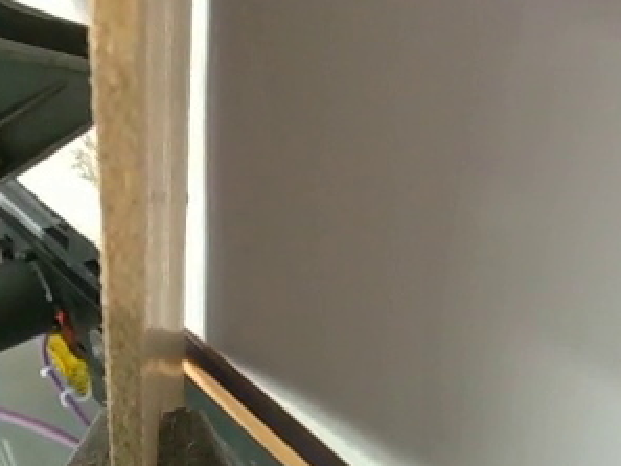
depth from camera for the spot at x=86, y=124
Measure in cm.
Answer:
Maybe 37.8 centimetres.
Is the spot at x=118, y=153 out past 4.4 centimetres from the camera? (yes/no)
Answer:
yes
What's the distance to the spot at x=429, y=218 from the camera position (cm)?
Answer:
Around 30.4 centimetres.
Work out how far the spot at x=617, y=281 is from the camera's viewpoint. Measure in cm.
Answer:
25.6 centimetres.
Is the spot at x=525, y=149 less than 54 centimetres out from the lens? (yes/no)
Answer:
yes
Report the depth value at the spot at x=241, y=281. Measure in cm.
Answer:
The spot at x=241, y=281 sits about 41.2 centimetres away.
